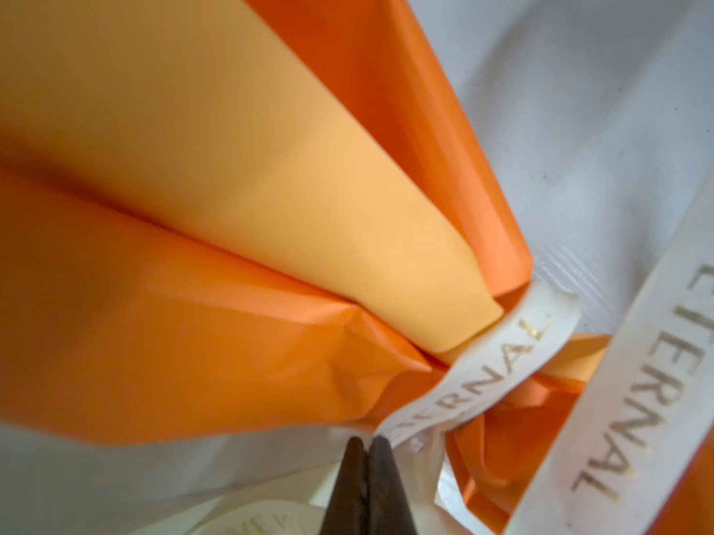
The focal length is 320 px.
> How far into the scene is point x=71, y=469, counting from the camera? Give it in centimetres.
about 11.7 centimetres
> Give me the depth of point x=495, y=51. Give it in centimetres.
about 15.7 centimetres
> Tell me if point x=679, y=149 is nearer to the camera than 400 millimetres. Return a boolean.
true
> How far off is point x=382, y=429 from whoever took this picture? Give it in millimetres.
about 102 millimetres
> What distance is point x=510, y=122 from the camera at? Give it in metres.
about 0.154 metres
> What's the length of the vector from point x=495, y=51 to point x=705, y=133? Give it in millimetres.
about 127 millimetres
